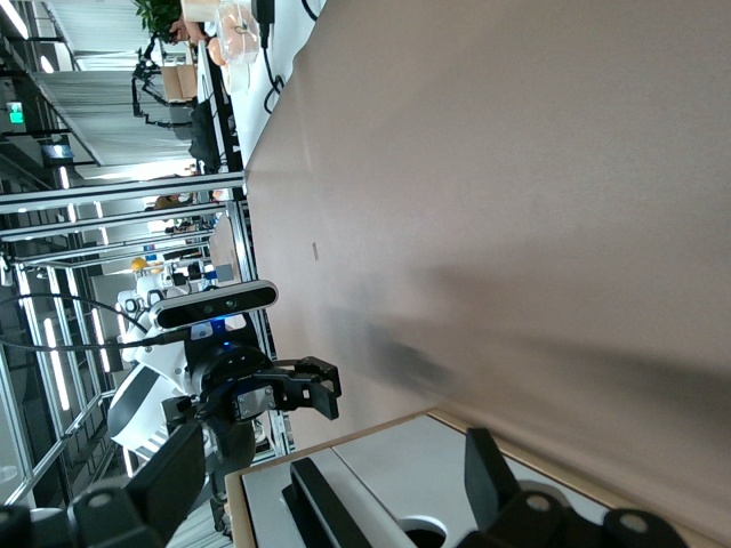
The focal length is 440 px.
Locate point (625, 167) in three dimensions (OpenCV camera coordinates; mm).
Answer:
(124, -53, 212)

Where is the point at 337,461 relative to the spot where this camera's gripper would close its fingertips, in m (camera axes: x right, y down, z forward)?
(-0.015, 0.093, 0.198)

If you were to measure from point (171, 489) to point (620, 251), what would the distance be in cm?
22.1

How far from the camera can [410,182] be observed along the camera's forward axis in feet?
1.35

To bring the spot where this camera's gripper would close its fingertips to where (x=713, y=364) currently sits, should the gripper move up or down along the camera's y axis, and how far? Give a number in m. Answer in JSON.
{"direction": "up", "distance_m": 0.021}

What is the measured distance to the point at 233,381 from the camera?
17.06 inches

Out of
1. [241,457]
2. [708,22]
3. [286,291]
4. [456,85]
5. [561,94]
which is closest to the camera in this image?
[708,22]

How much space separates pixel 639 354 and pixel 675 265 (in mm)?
51

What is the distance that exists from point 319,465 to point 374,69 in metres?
0.37

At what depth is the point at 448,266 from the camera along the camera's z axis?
0.38 m

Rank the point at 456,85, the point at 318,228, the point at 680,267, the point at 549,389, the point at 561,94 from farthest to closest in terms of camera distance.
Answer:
the point at 318,228
the point at 456,85
the point at 549,389
the point at 561,94
the point at 680,267

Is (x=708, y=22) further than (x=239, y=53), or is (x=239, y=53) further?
(x=239, y=53)

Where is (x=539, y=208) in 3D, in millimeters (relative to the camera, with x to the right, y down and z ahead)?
(104, -41, 268)

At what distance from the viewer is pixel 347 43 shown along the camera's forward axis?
1.583ft

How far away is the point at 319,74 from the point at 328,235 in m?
0.23

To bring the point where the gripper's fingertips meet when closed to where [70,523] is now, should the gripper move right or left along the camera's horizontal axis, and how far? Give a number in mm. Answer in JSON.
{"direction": "left", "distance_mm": 56}

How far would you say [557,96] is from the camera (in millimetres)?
241

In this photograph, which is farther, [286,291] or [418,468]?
[286,291]

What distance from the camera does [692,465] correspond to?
208 mm

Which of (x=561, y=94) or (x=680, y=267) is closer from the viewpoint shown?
(x=680, y=267)

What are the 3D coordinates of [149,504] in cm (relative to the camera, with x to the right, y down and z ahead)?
(-5.6, 5.9, 11.3)

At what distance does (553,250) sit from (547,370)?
80 millimetres

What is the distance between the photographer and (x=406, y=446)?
0.37m

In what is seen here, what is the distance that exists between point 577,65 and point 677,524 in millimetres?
238

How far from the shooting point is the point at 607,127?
21.7 centimetres

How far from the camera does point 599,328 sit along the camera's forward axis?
244 mm

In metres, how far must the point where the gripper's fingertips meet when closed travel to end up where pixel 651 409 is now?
0.17
